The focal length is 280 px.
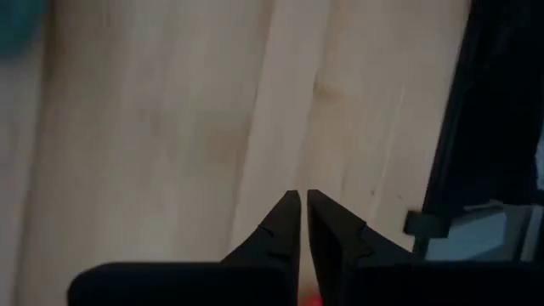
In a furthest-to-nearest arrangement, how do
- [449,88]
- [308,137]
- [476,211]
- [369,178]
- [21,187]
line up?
[476,211] > [449,88] > [369,178] > [308,137] > [21,187]

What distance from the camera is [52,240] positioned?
7.19 inches

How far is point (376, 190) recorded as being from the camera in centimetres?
26.7

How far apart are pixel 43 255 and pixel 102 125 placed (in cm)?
9.5

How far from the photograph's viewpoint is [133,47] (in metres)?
0.19

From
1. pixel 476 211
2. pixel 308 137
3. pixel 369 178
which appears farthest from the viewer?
pixel 476 211

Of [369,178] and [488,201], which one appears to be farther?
[488,201]

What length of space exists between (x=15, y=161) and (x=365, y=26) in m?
0.28

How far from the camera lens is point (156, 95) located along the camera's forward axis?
0.638 ft

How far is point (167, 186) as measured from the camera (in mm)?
203

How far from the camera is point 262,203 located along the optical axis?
0.753 ft

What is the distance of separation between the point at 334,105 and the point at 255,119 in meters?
0.07

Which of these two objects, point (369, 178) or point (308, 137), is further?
point (369, 178)

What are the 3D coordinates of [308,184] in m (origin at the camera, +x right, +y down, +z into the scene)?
(0.031, 0.025, 0.242)

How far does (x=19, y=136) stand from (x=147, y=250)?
0.11 metres

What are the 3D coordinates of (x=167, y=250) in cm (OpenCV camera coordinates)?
(-8.1, 7.2, 20.8)

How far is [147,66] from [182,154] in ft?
0.21

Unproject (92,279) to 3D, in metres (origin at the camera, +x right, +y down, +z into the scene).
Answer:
(-0.024, 0.016, 0.036)

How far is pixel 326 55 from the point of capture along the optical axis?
23.4 centimetres

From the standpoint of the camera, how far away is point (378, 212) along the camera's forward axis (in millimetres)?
271

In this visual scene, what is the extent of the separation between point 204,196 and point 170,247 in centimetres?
4.6

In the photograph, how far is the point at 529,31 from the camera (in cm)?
29.2

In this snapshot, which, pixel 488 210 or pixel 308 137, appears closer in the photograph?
pixel 308 137
